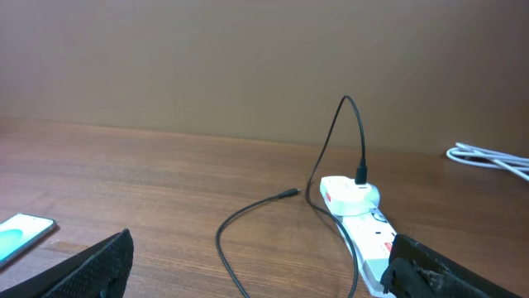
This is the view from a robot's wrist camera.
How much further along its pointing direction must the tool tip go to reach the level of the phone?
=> 200mm
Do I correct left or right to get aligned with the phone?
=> left
